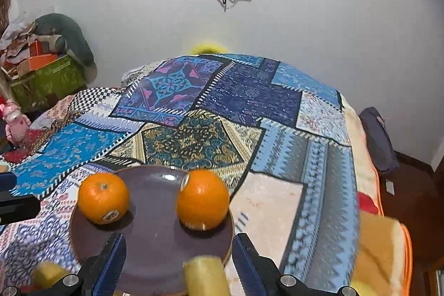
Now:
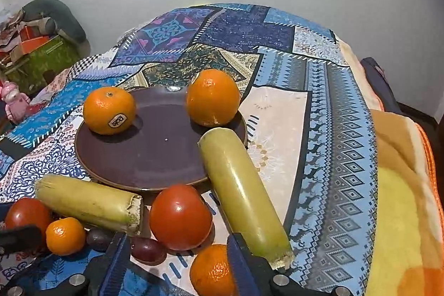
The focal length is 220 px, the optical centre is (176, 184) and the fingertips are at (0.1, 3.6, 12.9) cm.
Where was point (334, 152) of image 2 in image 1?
[312, 269]
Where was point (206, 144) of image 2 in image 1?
[190, 273]
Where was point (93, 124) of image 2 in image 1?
[87, 214]
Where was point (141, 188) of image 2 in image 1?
[130, 295]
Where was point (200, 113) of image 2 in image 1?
[189, 217]
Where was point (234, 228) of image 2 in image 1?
out of view
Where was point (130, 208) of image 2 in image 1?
out of view
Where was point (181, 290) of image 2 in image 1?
out of view
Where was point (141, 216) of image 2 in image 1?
out of view
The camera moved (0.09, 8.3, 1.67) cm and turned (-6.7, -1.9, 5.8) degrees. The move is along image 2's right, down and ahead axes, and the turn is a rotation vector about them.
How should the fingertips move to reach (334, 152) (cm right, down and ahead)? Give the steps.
Match in image 1: (312, 269)
Lens distortion: too large to triangulate
Estimated depth ≈ 17.6 cm
Right of the camera ≈ 15.7 cm
Down from the camera ≈ -3.2 cm
From the fingertips = (right, down, depth) - fingertips = (15.7, -3.2, 17.6) - (0.1, 3.6, 12.9) = (15.6, -6.8, 4.7) cm
Is that point where the fingertips would close? no
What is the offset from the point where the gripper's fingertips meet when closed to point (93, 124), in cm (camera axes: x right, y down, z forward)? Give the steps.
Match in image 1: (87, 214)
Lens distortion: too large to triangulate
Estimated depth ≈ 22.7 cm
Right of the camera ≈ -9.3 cm
Down from the camera ≈ -6.7 cm
From the fingertips = (right, down, depth) - fingertips = (-9.3, -6.7, 22.7) - (0.1, 3.6, 12.9) = (-9.4, -10.3, 9.8) cm
Is that point where the fingertips would close? no
